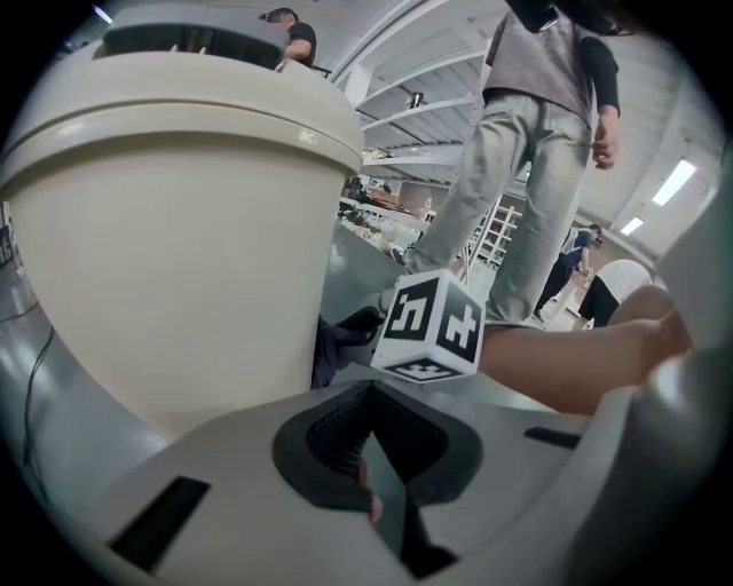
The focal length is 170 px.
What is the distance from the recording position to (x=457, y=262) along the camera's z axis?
1317mm

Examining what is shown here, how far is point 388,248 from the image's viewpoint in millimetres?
1725

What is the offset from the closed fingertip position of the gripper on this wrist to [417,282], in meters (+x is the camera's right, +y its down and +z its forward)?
(0.034, -0.064, 0.032)

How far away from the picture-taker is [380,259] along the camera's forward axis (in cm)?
114.9

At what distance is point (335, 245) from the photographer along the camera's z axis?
120.2 cm

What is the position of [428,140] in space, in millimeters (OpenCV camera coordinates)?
(620, -1577, 1356)

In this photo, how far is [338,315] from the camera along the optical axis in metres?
0.559

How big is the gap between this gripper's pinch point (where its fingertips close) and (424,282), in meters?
0.077

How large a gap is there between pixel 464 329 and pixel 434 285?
42 millimetres

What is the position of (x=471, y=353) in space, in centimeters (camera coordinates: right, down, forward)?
(8.1, 4.6, 12.0)

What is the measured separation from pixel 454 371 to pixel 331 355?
164mm

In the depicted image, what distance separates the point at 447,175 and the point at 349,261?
39.61 inches

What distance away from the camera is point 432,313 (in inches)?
4.39

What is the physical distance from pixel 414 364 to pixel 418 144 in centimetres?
232.0

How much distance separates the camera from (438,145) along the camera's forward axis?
140.6 cm

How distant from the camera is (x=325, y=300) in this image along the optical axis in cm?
60.9

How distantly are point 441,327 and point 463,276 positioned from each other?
4.929 ft

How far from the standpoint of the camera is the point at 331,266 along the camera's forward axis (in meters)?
0.877

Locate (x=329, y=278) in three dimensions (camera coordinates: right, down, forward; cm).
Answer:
(-17.2, -7.0, 75.3)

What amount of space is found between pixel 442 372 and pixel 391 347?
0.156ft
